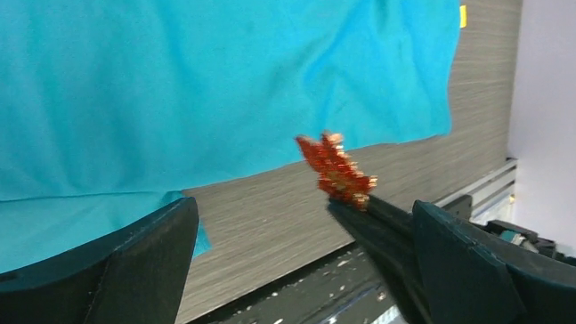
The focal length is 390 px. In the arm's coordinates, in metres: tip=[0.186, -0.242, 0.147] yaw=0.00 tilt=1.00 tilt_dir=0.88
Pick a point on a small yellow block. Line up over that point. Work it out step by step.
Small yellow block: pixel (463, 7)
Going straight down, the gripper lands at: (160, 167)
Offset right in the image ≈ 0.378 m
Offset up in the image ≈ 0.152 m
Image right, in the arm's axes = (cos(yaw), sin(yaw)) = (cos(0.00), sin(0.00)) = (1.000, 0.000)
Image up, in the arm's axes = (-sin(yaw), cos(yaw)) = (0.000, 1.000)
Move = offset right × image right + offset up × image up = 0.378 × (1.000, 0.000) + 0.152 × (0.000, 1.000) = (0.378, 0.152) m
Target = tip + move = (0.186, -0.242) + (0.378, 0.152) = (0.564, -0.090) m
Length of the move = √(0.378² + 0.152²) = 0.407 m
Already lined up (within 0.02 m)? 0.407 ≥ 0.02, so no
